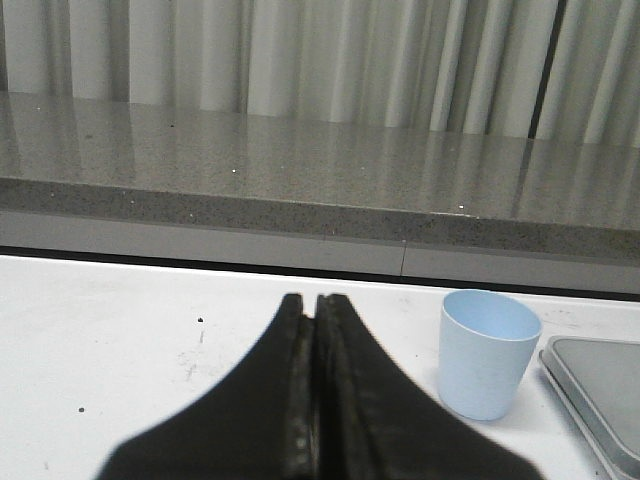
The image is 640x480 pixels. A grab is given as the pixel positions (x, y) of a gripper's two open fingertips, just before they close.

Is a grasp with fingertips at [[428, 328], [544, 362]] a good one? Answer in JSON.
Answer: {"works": true}

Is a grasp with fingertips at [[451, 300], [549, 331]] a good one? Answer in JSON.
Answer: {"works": false, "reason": "misses"}

